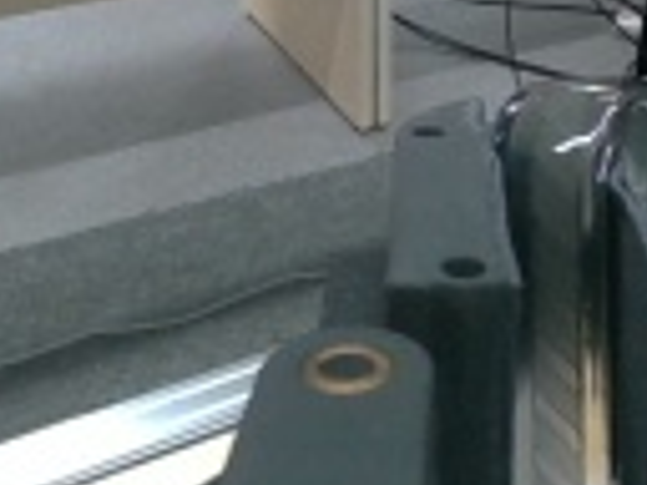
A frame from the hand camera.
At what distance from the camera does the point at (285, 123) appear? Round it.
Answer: ~1.93 metres
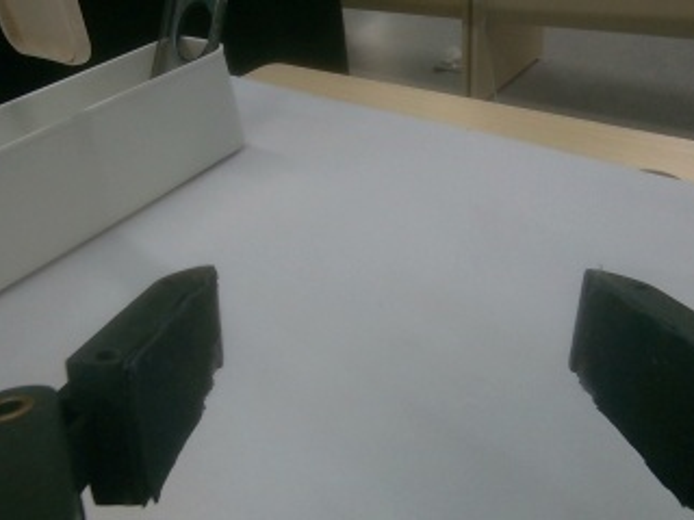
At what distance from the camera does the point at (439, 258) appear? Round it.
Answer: ~0.31 metres
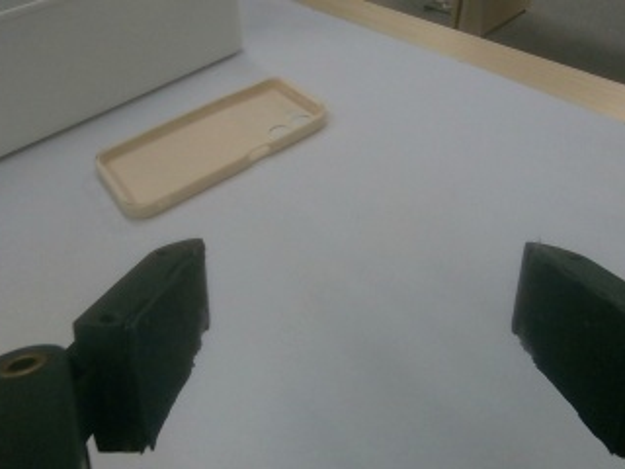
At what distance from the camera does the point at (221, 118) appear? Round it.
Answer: ~0.35 metres
